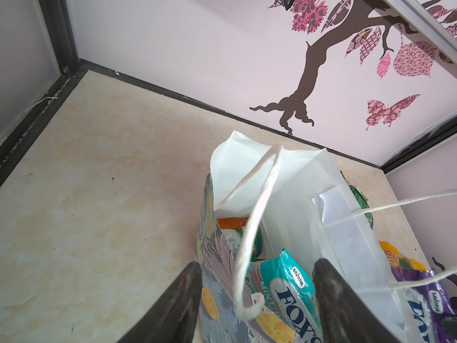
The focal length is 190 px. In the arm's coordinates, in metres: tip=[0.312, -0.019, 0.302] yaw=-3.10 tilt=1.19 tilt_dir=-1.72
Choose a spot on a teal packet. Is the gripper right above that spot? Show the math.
Teal packet: pixel (277, 277)
Spot straight below the gripper: (177, 313)
Gap right in the image ≈ 0.090 m
Gap up in the image ≈ 0.026 m
Image right, in the arm's axes = (cos(yaw), sin(yaw)) = (cos(-3.10), sin(-3.10)) = (-0.999, -0.042)
Image up, in the arm's axes = (-sin(yaw), cos(yaw)) = (0.042, -0.999)
Move = gap right * image right + gap up * image up = 0.090 * (-0.999, -0.042) + 0.026 * (0.042, -0.999) = (-0.089, -0.030) m
Goal = tip + move = (0.312, -0.019) + (-0.089, -0.030) = (0.223, -0.049) m
Distance to move = sqrt((-0.089)^2 + (-0.030)^2) = 0.094 m
Lined up (within 0.02 m)? 0.094 >= 0.02, so no
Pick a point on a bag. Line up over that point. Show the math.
Bag: pixel (331, 227)
Spot straight below the gripper: (177, 313)
Gap right in the image ≈ 0.137 m
Gap up in the image ≈ 0.070 m
Image right, in the arm's axes = (cos(yaw), sin(yaw)) = (cos(-3.10), sin(-3.10)) = (-0.999, -0.042)
Image up, in the arm's axes = (-sin(yaw), cos(yaw)) = (0.042, -0.999)
Move = gap right * image right + gap up * image up = 0.137 * (-0.999, -0.042) + 0.070 * (0.042, -0.999) = (-0.134, -0.076) m
Goal = tip + move = (0.312, -0.019) + (-0.134, -0.076) = (0.178, -0.095) m
Distance to move = sqrt((-0.134)^2 + (-0.076)^2) = 0.154 m
Lined up to begin with (within 0.02 m)? 0.154 >= 0.02, so no
